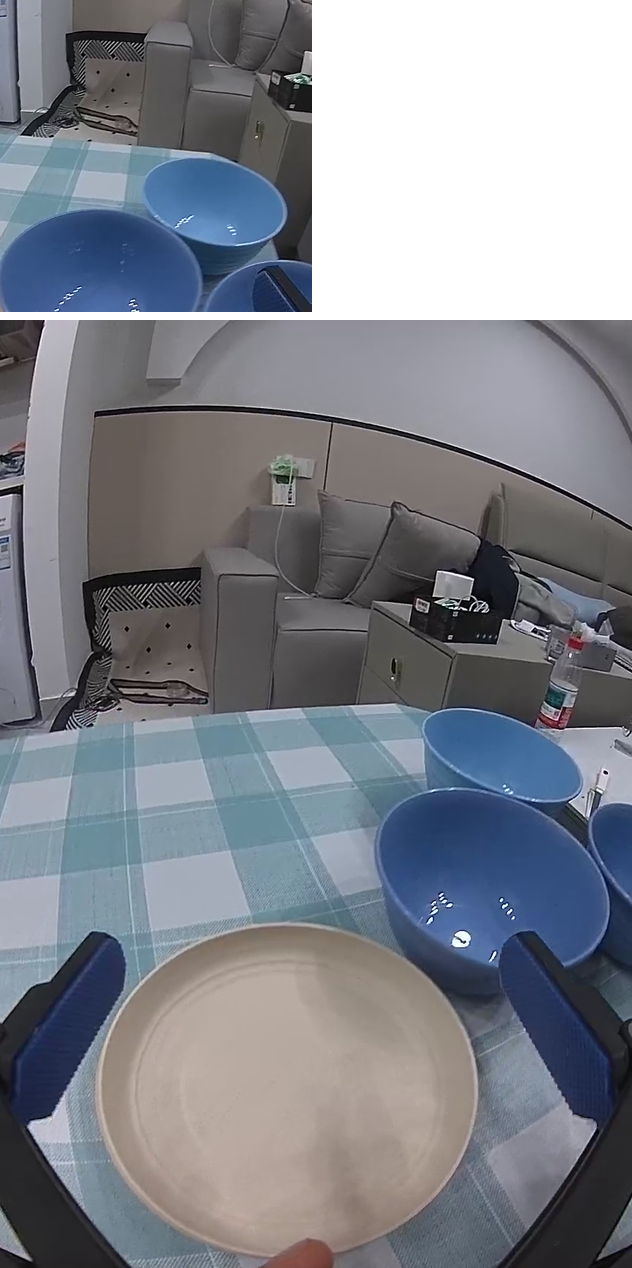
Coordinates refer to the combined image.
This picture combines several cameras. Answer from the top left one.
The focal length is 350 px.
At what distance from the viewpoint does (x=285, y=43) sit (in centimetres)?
148.7

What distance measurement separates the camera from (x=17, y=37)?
5.193 ft

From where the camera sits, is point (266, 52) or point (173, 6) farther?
point (173, 6)

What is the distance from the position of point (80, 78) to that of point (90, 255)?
6.465ft

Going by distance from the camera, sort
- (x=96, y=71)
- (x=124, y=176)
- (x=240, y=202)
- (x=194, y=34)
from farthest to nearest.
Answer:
(x=96, y=71), (x=194, y=34), (x=124, y=176), (x=240, y=202)

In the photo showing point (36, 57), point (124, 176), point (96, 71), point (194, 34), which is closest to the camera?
point (124, 176)

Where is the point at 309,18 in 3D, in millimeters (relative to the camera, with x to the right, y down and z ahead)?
(691, -606, 1361)

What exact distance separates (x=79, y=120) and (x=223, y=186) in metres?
1.503

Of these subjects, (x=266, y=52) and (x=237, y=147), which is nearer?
(x=237, y=147)

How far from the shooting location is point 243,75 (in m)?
1.649

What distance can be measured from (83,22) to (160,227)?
197.7cm

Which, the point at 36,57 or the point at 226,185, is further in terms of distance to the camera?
the point at 36,57

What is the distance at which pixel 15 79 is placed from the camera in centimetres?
166.4

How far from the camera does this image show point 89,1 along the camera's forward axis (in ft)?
6.448

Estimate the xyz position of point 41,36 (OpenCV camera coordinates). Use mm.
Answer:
(-544, -595, 1577)

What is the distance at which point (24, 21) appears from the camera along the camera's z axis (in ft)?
5.004

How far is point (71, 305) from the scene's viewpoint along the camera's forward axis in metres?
0.315

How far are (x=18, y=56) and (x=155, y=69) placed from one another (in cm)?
75.8

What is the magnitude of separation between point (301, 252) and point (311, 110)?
352 millimetres

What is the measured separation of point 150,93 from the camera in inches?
55.65

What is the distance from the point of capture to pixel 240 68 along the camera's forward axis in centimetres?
177.0

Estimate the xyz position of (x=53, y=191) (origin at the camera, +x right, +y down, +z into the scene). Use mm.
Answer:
(-154, 54, 511)

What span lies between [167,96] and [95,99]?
2.838 feet
